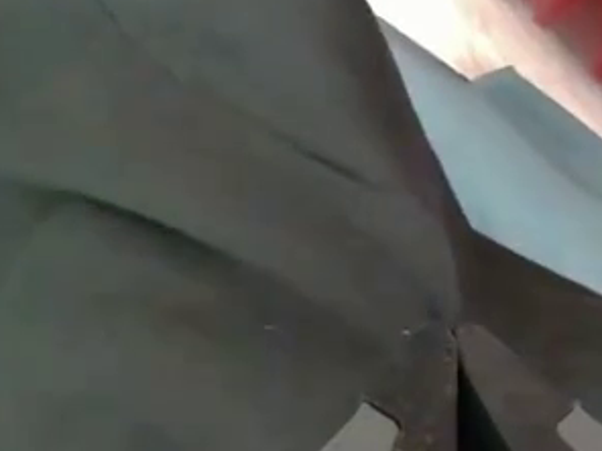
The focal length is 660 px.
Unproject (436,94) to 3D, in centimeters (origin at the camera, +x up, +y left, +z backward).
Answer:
(5.4, -5.6, -26.8)

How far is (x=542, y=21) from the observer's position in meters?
0.271

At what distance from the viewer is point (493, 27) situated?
0.931 ft

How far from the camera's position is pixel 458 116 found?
0.879 feet

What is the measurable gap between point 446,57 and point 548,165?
0.064m

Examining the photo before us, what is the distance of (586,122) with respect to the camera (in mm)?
274

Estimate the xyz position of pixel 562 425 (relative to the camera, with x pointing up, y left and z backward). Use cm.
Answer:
(-2.1, -2.8, -6.7)

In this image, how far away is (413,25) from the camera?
0.942 feet

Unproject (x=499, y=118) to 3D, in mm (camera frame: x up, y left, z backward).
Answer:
(44, -83, -268)

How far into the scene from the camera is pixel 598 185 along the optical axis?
266 mm

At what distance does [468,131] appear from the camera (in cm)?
26.8

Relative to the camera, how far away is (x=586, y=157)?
0.873 ft

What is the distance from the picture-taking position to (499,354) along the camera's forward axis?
8.8cm
